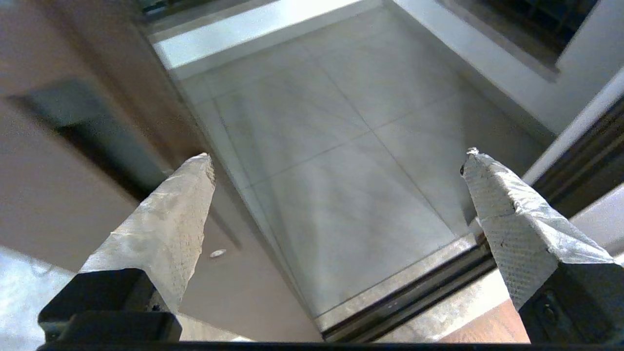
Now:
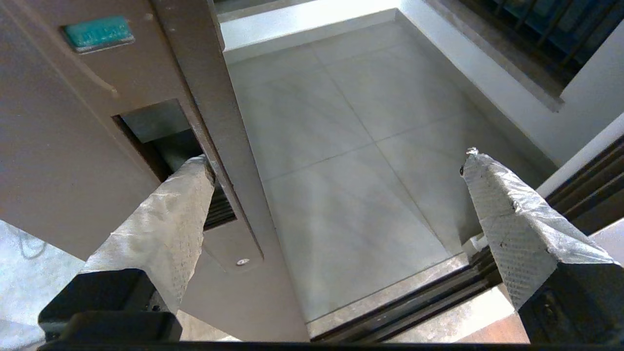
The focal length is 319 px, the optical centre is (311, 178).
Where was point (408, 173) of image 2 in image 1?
[408, 158]
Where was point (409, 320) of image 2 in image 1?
[421, 304]
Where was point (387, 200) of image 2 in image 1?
[389, 187]
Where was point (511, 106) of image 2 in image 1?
[507, 81]
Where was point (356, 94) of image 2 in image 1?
[349, 84]
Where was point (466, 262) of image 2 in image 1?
[473, 242]
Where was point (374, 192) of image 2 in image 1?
[375, 180]
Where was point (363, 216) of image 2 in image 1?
[366, 205]
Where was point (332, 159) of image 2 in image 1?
[330, 151]
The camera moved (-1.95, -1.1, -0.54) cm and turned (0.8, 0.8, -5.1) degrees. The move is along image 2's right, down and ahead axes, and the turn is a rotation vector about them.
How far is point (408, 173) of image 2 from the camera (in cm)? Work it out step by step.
In image 1: (408, 158)
Lens distortion: small
With the camera's turn undone = (408, 158) rotated by (-0.8, -0.8, 5.1) degrees = (404, 171)
Parallax in x = 404 − 408 = -4 px, too small to triangulate
Depth ≈ 144.6 cm
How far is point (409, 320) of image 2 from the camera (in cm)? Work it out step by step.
In image 1: (421, 304)
Lens distortion: small
With the camera's turn undone = (421, 304) rotated by (-0.8, -0.8, 5.1) degrees = (405, 318)
Parallax in x = 405 − 409 = -4 px, too small to triangulate
Depth ≈ 111.8 cm
